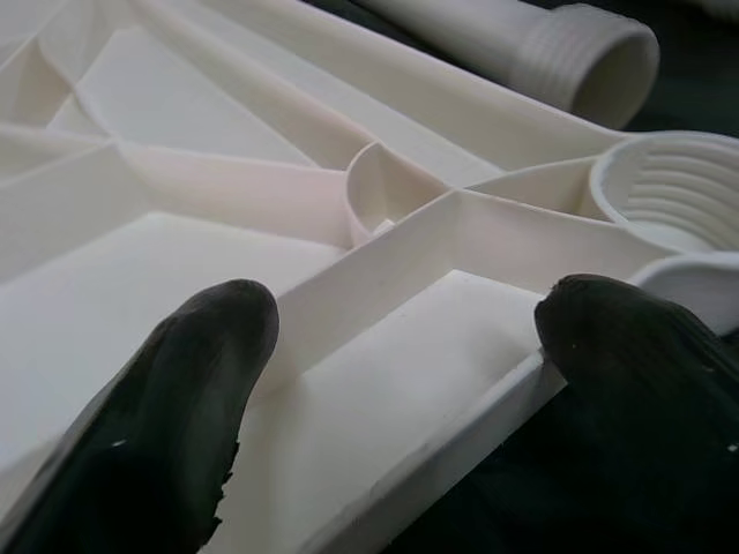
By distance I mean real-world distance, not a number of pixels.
**Question:** So how far is the spot at [343, 67] from the spot at [288, 386]? Tell me briefly.
**Answer:** Close to 16.8 centimetres.

**Question:** I want to know how far the spot at [241, 89] is from the camera. Tell me briefly.
**Answer:** Its depth is about 22.8 centimetres.

**Question:** depth of the spot at [288, 386]
Tell me briefly.
**Answer:** The depth is 13.0 centimetres.

**Question:** Next, the distance between the spot at [373, 112] and the spot at [464, 76]. Tell me briefly.
**Answer:** I get 4.5 centimetres.

